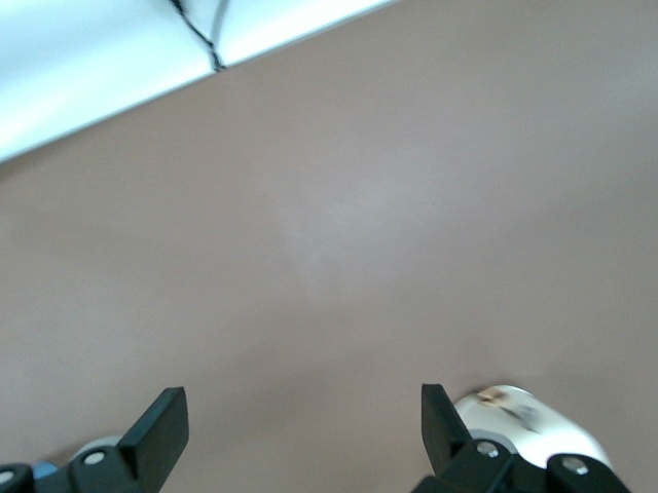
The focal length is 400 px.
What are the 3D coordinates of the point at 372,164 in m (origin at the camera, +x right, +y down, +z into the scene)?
(0.062, -0.126, 0.602)

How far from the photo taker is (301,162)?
0.60m

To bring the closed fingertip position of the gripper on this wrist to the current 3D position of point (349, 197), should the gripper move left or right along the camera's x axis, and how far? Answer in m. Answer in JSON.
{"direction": "right", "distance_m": 0.037}

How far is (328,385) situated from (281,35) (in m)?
0.53

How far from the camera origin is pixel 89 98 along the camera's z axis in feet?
1.89

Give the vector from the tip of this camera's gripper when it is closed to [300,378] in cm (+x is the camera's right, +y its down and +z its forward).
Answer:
(-3.5, 13.4, 42.5)

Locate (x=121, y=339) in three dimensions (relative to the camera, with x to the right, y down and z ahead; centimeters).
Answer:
(-31.0, 13.5, 58.4)

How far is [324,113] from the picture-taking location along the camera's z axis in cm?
60.2

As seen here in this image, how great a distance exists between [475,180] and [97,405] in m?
0.66

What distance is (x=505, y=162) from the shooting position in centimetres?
60.6

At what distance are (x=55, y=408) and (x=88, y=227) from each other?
10.63 inches

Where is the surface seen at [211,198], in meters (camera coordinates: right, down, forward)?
(-0.180, -0.074, 0.595)

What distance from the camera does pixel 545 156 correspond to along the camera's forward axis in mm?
608

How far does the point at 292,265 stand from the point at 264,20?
365 mm

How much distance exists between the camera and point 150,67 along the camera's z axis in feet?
1.89

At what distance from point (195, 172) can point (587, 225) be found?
60.2 centimetres

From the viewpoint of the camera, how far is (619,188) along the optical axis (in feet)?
2.00

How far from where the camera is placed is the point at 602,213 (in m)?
0.61

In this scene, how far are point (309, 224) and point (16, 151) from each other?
17.76 inches

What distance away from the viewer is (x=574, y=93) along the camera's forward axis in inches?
24.07

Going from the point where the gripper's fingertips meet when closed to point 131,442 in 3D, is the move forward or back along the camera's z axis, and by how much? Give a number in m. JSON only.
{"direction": "back", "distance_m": 0.049}

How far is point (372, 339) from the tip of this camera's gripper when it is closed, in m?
0.44
